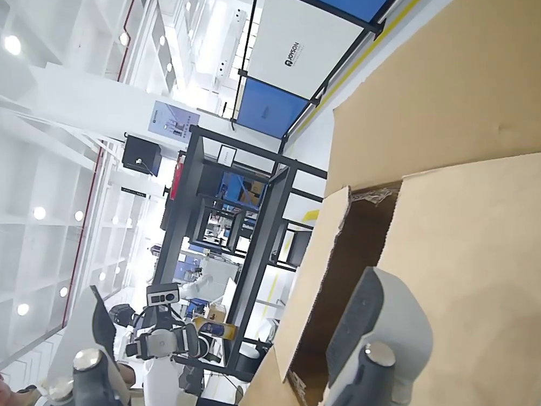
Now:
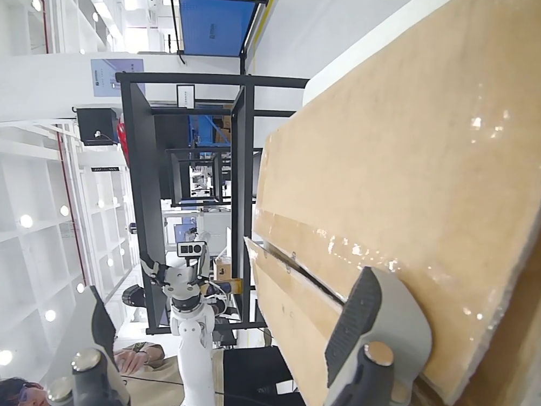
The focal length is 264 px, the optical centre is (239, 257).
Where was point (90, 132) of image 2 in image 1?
[133, 157]
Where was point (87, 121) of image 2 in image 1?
[134, 148]
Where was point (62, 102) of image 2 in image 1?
[117, 125]
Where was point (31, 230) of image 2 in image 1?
[40, 222]
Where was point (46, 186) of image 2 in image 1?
[70, 188]
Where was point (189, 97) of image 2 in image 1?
[229, 157]
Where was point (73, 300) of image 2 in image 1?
[51, 301]
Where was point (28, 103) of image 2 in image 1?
[88, 115]
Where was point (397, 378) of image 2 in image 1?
on the gripper
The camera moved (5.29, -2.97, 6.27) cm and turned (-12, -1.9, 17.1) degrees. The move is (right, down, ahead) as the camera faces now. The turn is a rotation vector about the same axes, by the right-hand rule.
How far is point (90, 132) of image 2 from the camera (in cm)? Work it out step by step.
Same point in image 1: (133, 157)
Lens distortion: small
Without the rotation = (133, 157) rotated by (12, 1.9, -17.1) degrees = (98, 130)
Disparity in x = 98 - 90 = 8 px, too small to triangulate
Estimated depth ~ 279.4 cm
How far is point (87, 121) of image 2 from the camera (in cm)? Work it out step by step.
Same point in image 1: (134, 148)
Lens distortion: too large to triangulate
Estimated depth ~ 273.8 cm
